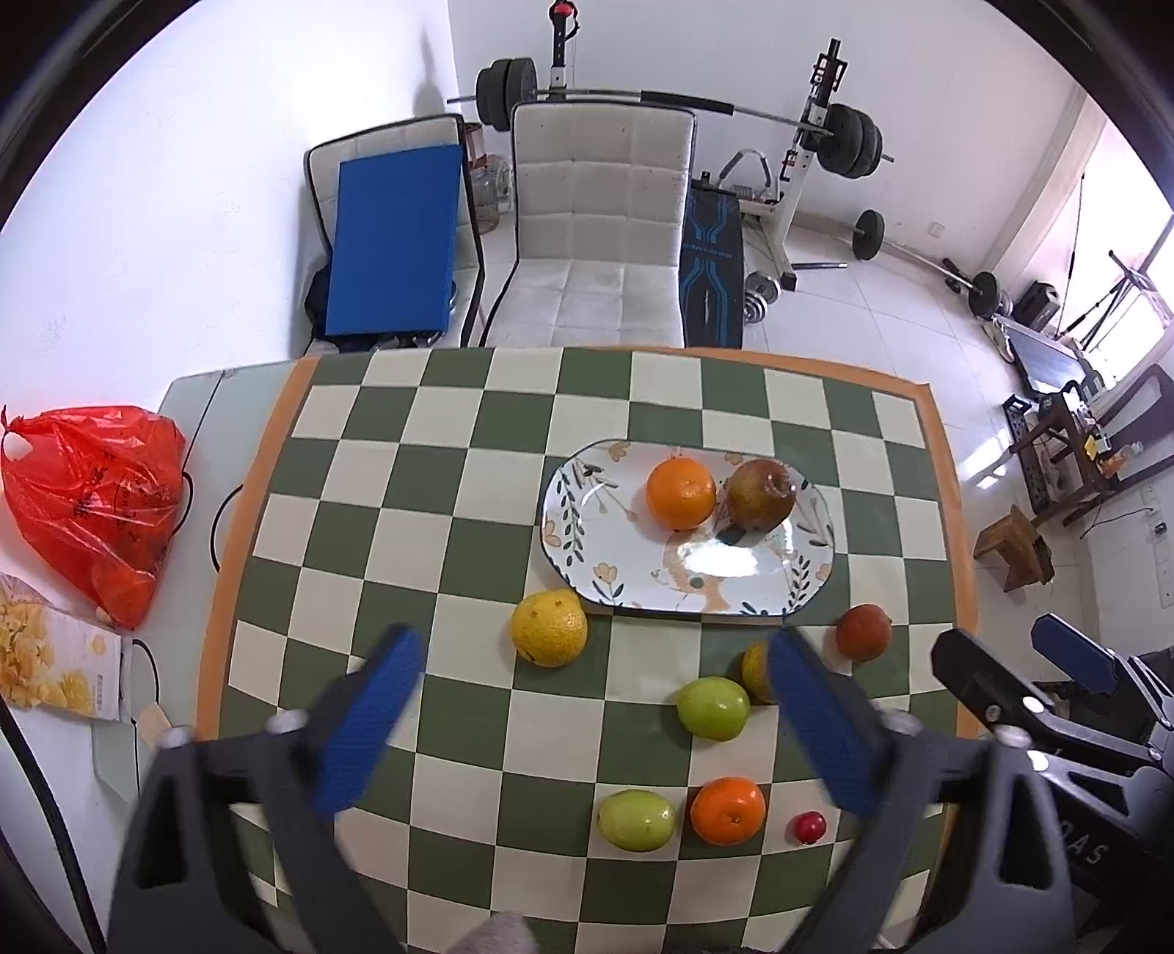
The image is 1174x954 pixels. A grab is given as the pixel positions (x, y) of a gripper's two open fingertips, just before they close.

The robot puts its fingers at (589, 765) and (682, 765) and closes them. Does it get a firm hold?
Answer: No

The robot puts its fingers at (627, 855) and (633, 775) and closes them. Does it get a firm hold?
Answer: Yes

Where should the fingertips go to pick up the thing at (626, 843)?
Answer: [[588, 831], [681, 798]]

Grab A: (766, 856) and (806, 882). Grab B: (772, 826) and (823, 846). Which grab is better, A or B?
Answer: B

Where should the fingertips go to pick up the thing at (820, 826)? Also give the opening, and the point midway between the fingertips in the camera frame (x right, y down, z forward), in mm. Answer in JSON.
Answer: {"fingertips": [[789, 848], [822, 802]], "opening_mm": 53, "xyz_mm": [200, 303, 301]}

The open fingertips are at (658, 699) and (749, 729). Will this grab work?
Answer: Yes

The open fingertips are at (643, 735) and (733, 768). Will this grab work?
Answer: No

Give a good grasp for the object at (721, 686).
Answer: [[698, 749], [718, 666]]

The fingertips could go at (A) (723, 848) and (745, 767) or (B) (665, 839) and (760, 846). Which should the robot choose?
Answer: A

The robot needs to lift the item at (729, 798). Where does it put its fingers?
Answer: [[690, 842], [758, 772]]

